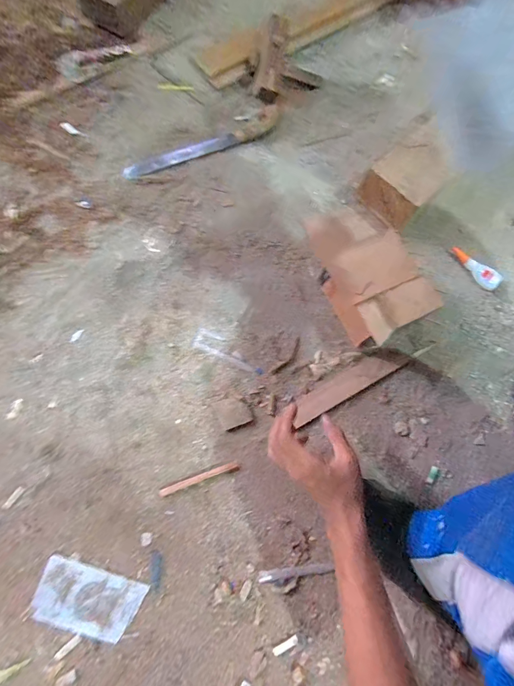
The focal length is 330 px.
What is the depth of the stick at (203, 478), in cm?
49.5
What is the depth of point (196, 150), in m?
0.66
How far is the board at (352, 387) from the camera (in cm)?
55.1
